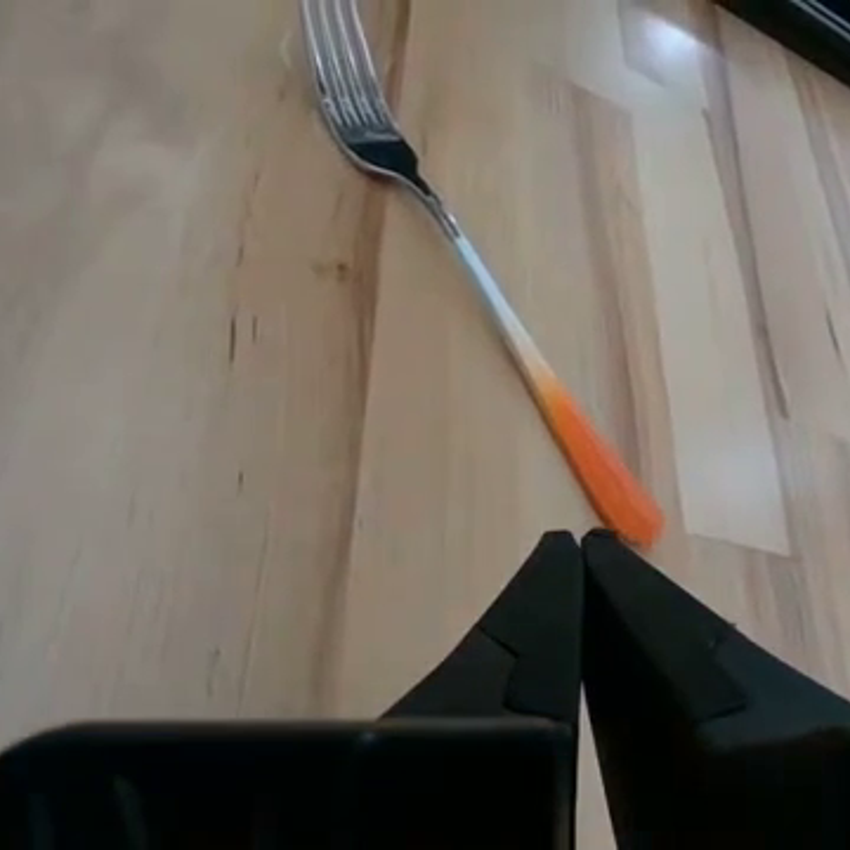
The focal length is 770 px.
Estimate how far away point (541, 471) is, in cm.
19.5
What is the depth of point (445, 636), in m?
0.16
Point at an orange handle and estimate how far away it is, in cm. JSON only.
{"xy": [626, 508], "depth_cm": 20.1}
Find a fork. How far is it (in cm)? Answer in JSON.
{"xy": [355, 105], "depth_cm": 22.1}
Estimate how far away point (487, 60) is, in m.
0.27
